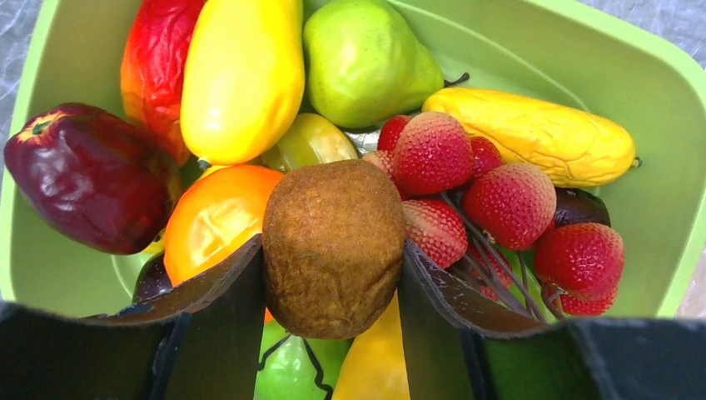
[request] What's the camera depth reading for the tub? (Unit: mm)
[reply] Roughly 173 mm
[request] For my lab report, what is the width of the brown kiwi-like fruit at (x=333, y=245)? (Unit: mm)
[reply] Roughly 48 mm
[request] Tell me the distance between the camera and the yellow mango. (Unit: mm)
[reply] Roughly 174 mm
[request] Calculate the distance from the dark red fruit at (x=87, y=175) to the brown kiwi-like fruit at (x=333, y=245). (Unit: mm)
[reply] Roughly 145 mm
[request] What distance is the dark red fruit at (x=87, y=175) from the camera at? (Unit: mm)
[reply] Roughly 180 mm
